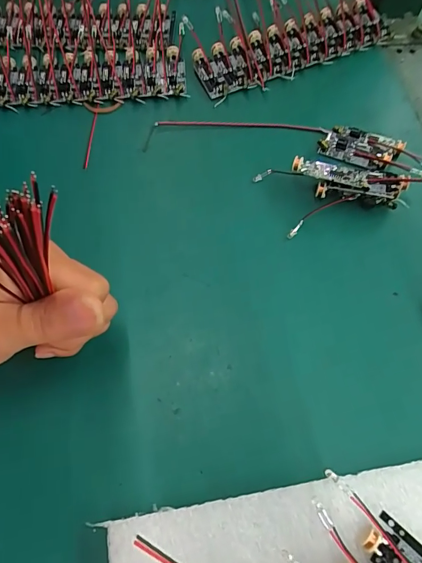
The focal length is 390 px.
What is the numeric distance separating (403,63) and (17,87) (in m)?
0.30

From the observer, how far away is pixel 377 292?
224 mm

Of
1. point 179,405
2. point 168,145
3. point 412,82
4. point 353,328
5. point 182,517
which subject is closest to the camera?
point 182,517

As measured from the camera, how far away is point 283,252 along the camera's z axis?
0.23 metres

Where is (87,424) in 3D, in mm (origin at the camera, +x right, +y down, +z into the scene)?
(-61, 70, 193)

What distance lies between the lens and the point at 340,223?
0.24 meters

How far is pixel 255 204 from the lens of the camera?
9.74 inches

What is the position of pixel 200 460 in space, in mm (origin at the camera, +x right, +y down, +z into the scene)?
(-5, 84, 185)

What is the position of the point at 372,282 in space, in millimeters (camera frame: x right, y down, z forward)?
(93, 0, 226)

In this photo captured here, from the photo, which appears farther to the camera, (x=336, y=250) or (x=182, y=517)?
(x=336, y=250)

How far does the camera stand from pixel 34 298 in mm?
149

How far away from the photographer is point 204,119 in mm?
274

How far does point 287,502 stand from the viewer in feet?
0.57

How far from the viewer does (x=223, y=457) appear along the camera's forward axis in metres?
0.18

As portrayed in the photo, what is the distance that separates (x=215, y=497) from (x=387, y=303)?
0.14 m

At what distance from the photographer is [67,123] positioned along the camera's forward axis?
0.905 feet

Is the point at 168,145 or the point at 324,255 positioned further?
the point at 168,145

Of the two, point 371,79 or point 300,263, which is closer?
point 300,263

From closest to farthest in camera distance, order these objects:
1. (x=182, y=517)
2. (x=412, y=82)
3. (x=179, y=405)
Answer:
1. (x=182, y=517)
2. (x=179, y=405)
3. (x=412, y=82)

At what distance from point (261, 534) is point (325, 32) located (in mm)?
339

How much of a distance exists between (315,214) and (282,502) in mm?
155

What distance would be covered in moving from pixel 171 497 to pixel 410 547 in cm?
9.9

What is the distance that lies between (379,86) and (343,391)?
0.752 ft
